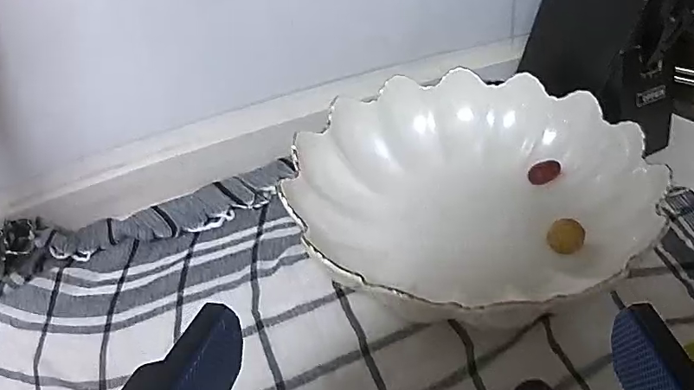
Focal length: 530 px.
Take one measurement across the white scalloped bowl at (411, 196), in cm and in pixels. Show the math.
True span ~ 26.9 cm
Edge pixels: (281, 184), (661, 210)
Apparent span = sqrt((661 - 281)**2 + (210 - 184)**2) = 381 px
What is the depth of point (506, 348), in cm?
32.7
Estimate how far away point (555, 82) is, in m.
0.513
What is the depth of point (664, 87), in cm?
46.5
